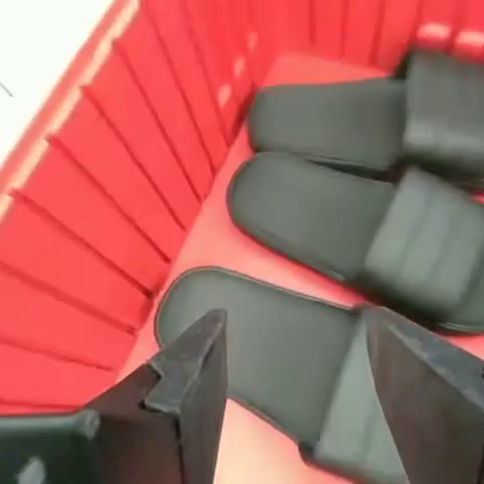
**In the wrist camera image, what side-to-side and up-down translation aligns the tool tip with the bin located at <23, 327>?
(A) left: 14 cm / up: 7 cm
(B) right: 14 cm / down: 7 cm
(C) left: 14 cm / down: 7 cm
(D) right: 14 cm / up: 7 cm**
(C)

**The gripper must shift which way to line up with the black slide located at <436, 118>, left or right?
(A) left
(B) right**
(B)

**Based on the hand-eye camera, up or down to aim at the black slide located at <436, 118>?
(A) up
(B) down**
(A)

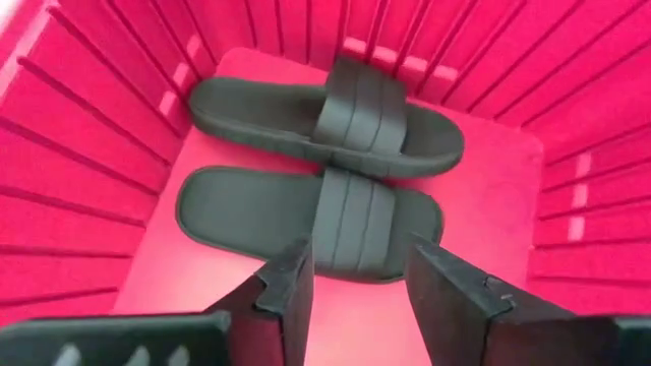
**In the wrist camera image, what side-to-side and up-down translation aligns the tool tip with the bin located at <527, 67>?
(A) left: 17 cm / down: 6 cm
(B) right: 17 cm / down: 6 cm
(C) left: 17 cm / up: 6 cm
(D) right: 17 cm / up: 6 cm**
(D)

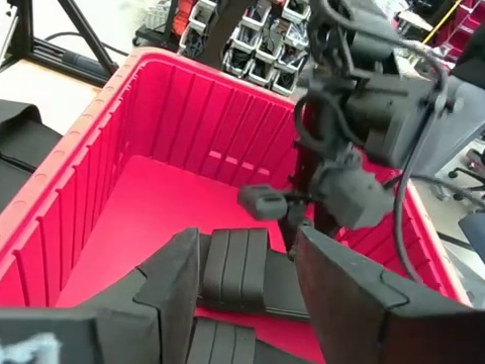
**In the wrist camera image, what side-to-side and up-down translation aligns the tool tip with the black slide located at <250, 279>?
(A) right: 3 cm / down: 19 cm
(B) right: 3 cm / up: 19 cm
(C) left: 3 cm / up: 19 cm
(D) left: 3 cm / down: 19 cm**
(A)

